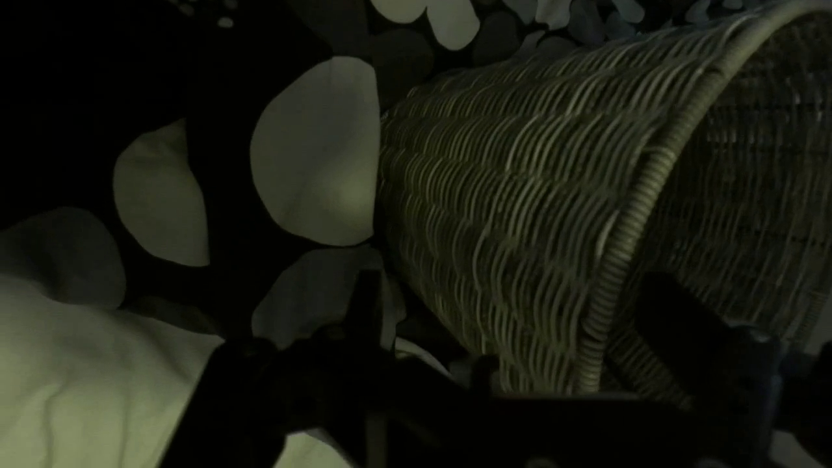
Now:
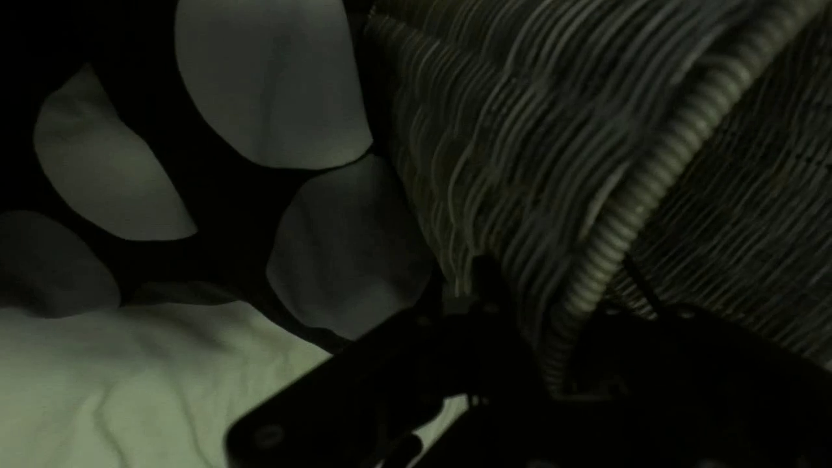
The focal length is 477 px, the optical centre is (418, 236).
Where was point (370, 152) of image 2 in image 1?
[368, 242]
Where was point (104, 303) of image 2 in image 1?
[107, 302]
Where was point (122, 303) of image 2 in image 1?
[121, 305]
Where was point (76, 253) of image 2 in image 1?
[106, 254]
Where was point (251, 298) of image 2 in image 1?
[230, 333]
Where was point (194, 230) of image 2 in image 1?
[206, 262]
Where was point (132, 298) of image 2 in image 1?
[131, 304]
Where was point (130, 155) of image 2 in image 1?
[183, 191]
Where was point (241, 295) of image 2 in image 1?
[220, 329]
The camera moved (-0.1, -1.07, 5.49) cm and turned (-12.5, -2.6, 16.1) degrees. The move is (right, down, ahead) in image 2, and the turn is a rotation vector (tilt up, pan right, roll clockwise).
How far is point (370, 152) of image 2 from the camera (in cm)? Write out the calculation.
In image 1: (368, 242)
Lens distortion: small
Corrected for the turn = (368, 242) rotated by (12.5, 2.6, -16.1) degrees = (378, 149)
Disparity in x = 378 - 370 = 8 px, too small to triangulate
Estimated depth: about 25.1 cm
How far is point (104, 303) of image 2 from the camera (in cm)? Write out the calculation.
In image 1: (107, 302)
Lens distortion: small
Corrected for the turn = (107, 302) rotated by (12.5, 2.6, -16.1) degrees = (158, 275)
Disparity in x = 158 - 104 = 54 px
Pixels from centre = 158 - 418 = -260 px
Depth = (focal length * move right - pixels from centre * move ahead) / disparity = (477 * (-0.1) - (-260) * 5.49) / 54 = (-47.7 - (-1427.4)) / 54 = 1379.7 / 54 = 25.6 cm
